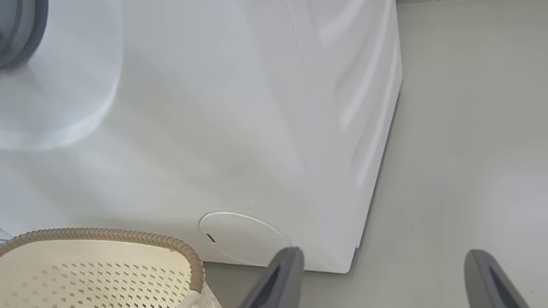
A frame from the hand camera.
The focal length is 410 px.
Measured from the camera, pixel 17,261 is 49.3 cm away.
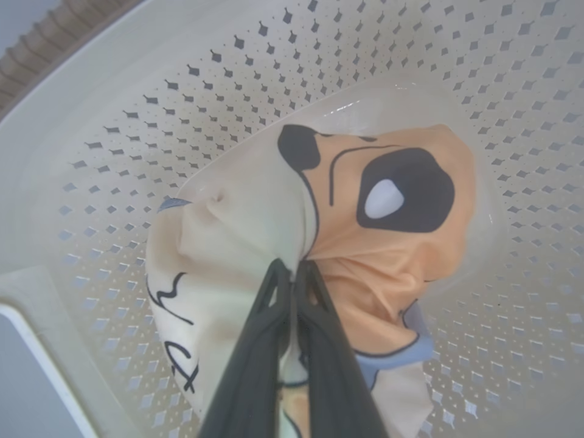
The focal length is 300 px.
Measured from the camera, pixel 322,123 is 20.1 cm away.
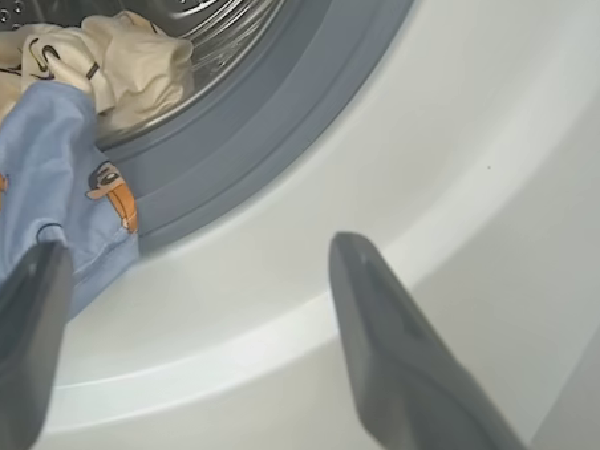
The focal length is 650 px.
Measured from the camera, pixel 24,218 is 20.2 cm away.
